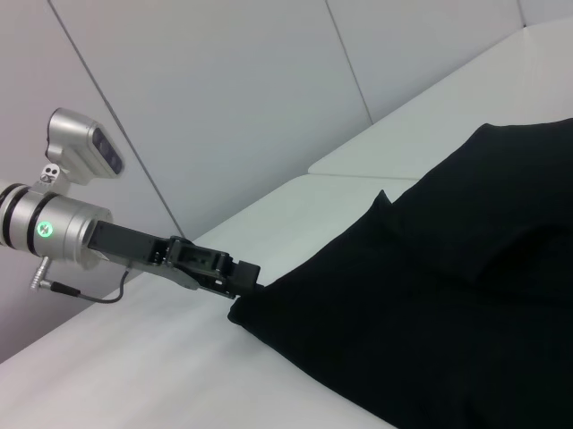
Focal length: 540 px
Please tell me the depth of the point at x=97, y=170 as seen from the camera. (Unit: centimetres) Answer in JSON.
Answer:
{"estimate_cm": 51.2}
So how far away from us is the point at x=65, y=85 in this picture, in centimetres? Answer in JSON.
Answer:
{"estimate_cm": 74.5}
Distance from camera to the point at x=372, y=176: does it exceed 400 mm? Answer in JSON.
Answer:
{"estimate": true}
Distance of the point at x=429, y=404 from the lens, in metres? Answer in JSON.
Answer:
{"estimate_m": 0.324}
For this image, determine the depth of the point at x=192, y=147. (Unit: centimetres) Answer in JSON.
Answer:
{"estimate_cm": 83.5}
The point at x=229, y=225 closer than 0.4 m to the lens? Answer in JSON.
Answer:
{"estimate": false}
